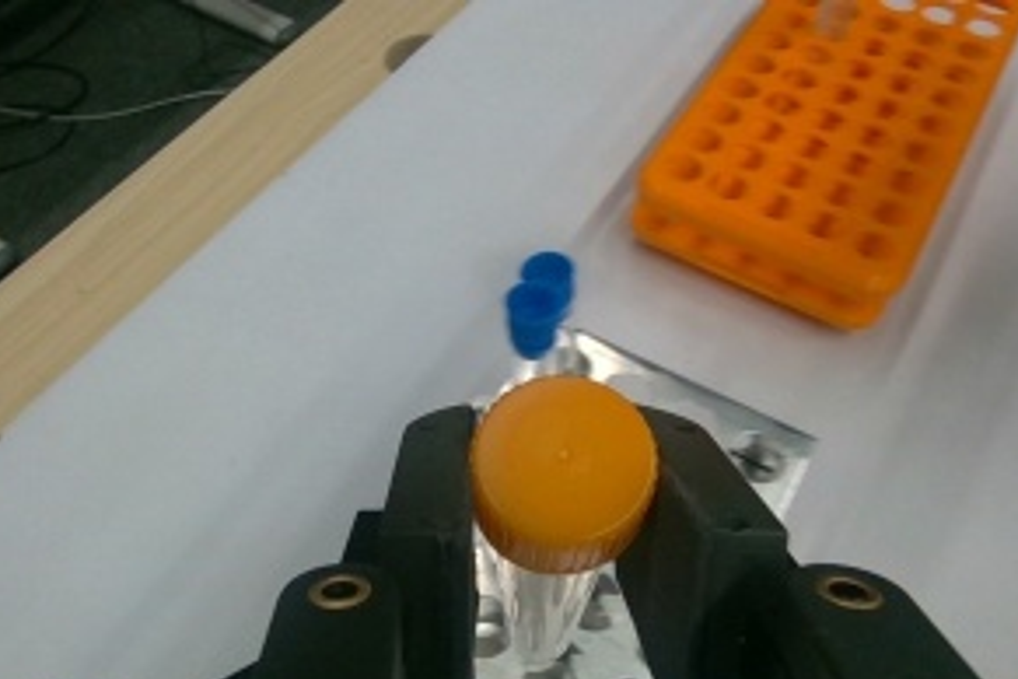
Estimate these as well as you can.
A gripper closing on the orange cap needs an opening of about 2.2 centimeters.
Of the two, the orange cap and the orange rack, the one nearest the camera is the orange cap.
